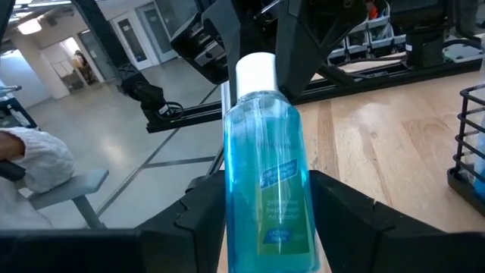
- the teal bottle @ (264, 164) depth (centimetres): 9.1
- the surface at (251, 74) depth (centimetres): 10.9
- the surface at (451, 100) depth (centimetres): 36.2
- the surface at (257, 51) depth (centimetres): 14.7
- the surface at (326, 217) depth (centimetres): 8.6
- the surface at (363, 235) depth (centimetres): 6.4
